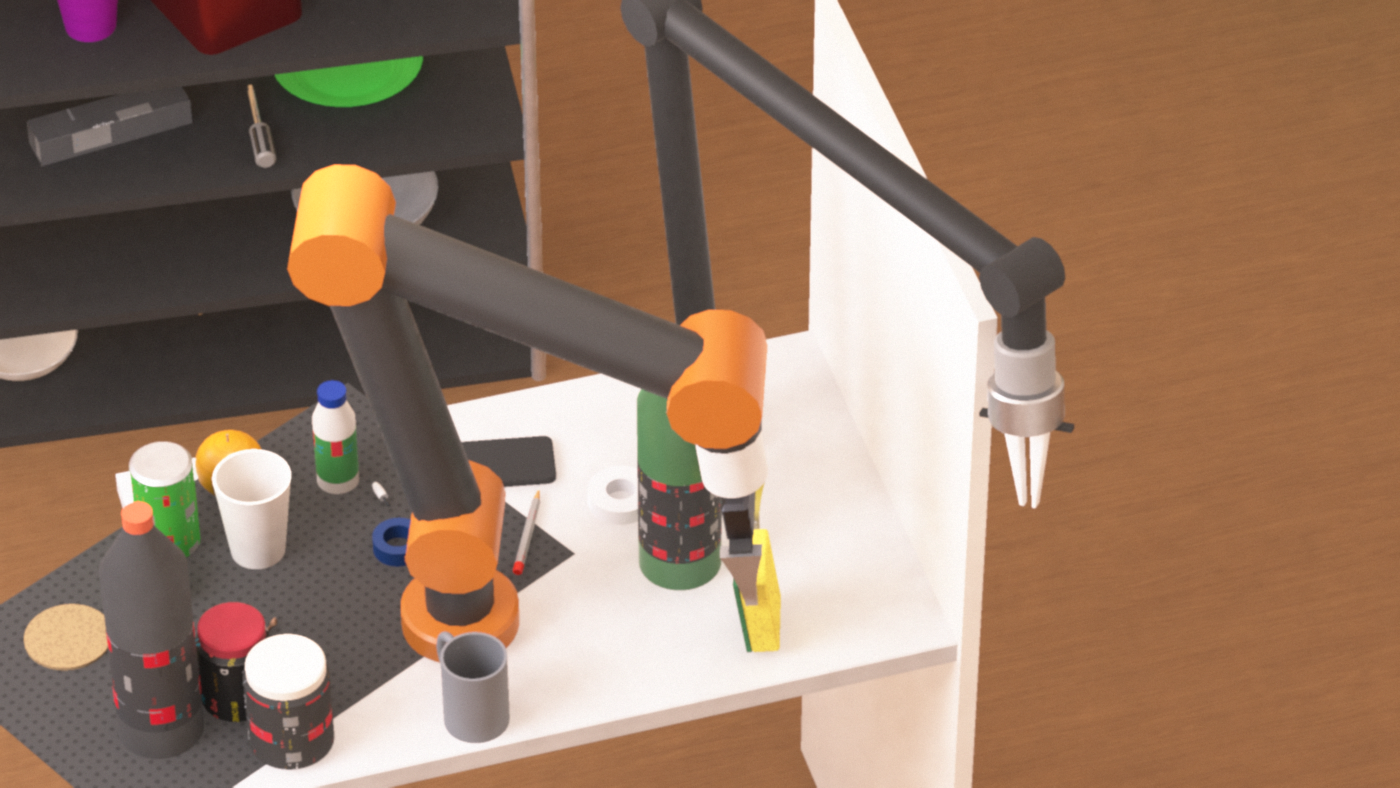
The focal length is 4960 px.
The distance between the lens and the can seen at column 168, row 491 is 17 ft.
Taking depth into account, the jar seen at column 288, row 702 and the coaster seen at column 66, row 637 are 1 ft apart.
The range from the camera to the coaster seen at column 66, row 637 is 17 ft.
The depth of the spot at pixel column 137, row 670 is 16 ft.
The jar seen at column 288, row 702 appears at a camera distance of 16 ft.
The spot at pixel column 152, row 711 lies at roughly 16 ft from the camera.
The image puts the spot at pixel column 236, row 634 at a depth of 16 ft.
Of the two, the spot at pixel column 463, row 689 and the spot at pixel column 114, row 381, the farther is the spot at pixel column 114, row 381.
